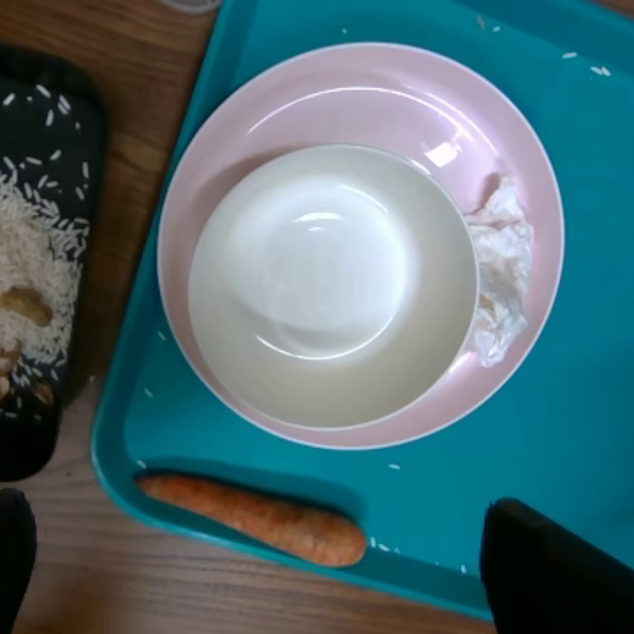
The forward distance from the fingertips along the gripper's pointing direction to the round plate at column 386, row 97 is 20.2 centimeters.
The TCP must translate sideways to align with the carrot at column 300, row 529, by 2.1 centimeters right.
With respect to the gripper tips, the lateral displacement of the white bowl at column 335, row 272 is 3.6 centimeters right.
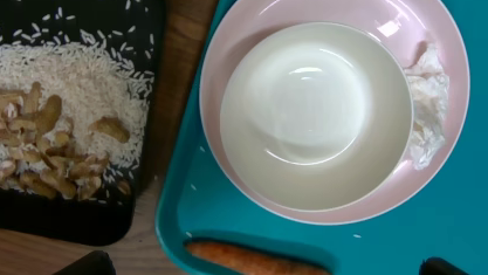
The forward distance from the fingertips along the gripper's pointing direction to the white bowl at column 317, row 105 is 18.8 centimeters.
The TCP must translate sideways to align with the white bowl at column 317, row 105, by 3.6 centimeters right.
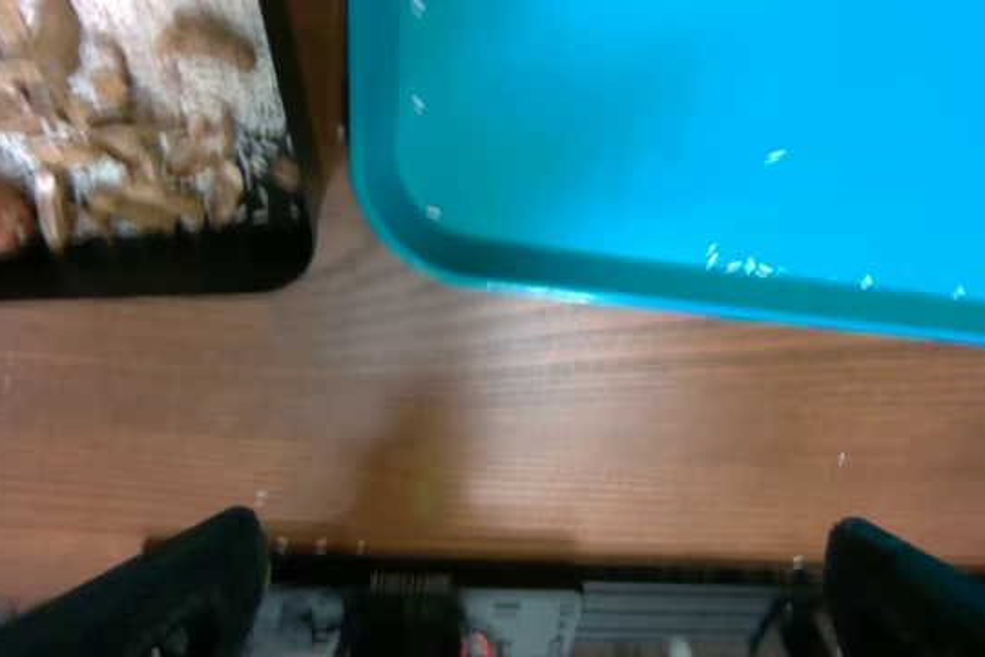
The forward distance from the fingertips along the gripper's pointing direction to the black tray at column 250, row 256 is 14.9 centimeters.
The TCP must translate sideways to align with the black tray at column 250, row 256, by 11.5 centimeters left.
